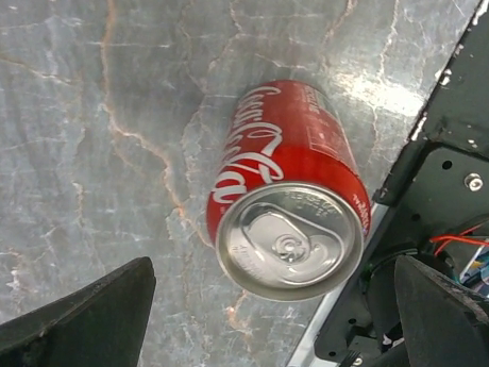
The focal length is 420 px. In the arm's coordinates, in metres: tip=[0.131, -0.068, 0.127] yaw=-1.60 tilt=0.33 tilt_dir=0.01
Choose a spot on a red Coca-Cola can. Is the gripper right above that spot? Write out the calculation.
Red Coca-Cola can: at (289, 216)
Spot straight below the gripper: (272, 253)
Gap right in the image ≈ 0.007 m
Gap up in the image ≈ 0.016 m
Image right, in the arm's axes = (cos(yaw), sin(yaw)) = (cos(-1.60), sin(-1.60)) = (-0.029, -1.000)
Image up, in the arm's axes = (-sin(yaw), cos(yaw)) = (1.000, -0.029)
Move = gap right × image right + gap up × image up = 0.007 × (-0.029, -1.000) + 0.016 × (1.000, -0.029) = (0.016, -0.007) m
Target = tip + move = (0.131, -0.068) + (0.016, -0.007) = (0.147, -0.075) m
Distance to move = √(0.016² + (-0.007)²) = 0.017 m
Lined up (within 0.02 m)? 0.017 < 0.02, so yes
